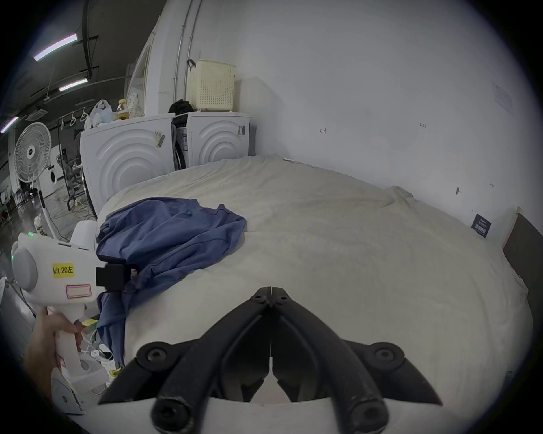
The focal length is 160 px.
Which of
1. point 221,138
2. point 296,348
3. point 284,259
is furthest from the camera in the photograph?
point 221,138

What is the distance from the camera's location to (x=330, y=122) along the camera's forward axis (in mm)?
936

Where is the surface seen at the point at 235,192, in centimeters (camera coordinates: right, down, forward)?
(-12.2, -8.4, 54.2)

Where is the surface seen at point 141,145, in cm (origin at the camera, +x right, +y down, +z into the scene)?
(-70.2, -38.7, 64.8)

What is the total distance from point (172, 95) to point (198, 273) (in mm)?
1944

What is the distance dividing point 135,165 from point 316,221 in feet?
3.074

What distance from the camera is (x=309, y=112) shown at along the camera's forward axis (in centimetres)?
99.9

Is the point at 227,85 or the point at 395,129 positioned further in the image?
the point at 227,85

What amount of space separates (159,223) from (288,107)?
119.4 centimetres

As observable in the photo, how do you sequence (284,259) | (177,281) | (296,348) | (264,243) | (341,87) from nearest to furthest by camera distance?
1. (296,348)
2. (177,281)
3. (284,259)
4. (264,243)
5. (341,87)

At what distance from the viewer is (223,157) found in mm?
1137

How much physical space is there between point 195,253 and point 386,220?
552 mm

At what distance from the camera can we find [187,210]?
16.06 inches

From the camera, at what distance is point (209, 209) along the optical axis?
41.0 centimetres

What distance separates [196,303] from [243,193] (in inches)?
15.37

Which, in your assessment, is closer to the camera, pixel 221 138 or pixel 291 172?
pixel 291 172

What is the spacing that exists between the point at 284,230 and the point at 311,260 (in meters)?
0.101

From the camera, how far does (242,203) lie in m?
0.475

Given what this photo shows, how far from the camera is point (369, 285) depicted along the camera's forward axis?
0.821ft

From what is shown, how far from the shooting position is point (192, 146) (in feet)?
2.972

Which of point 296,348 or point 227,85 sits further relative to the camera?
point 227,85

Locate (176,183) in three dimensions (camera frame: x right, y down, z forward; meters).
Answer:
(-0.396, -0.139, 0.600)

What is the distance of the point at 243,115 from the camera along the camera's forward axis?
1121 mm
